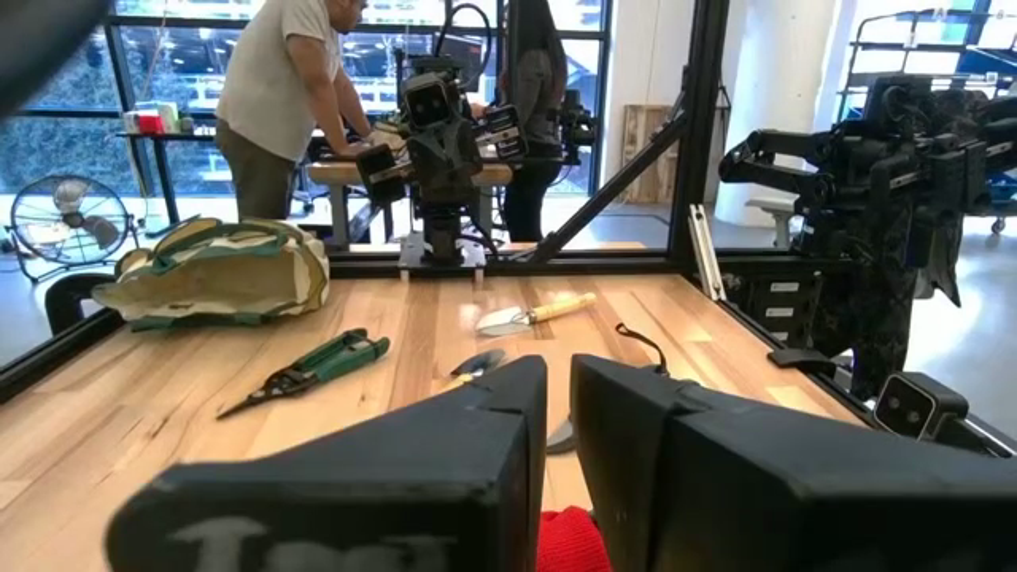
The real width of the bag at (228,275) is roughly 4.5 in.
